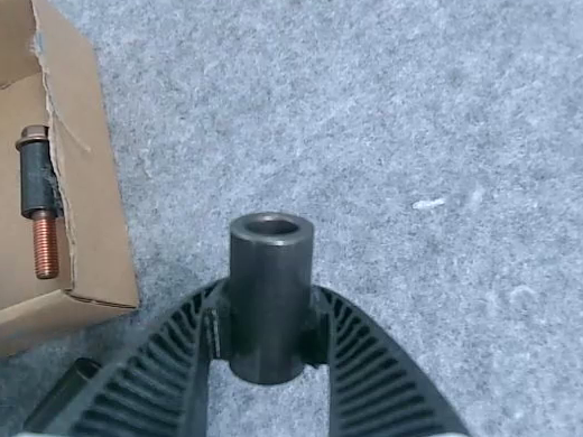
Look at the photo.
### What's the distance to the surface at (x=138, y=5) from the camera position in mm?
274 millimeters

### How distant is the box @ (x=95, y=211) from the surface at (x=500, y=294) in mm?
168 millimeters

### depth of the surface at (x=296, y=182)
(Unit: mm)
227 millimeters

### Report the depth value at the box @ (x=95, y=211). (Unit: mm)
215 millimeters

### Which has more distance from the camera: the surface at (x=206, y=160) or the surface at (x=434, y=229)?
the surface at (x=206, y=160)

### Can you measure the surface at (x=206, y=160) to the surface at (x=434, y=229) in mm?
109 millimeters

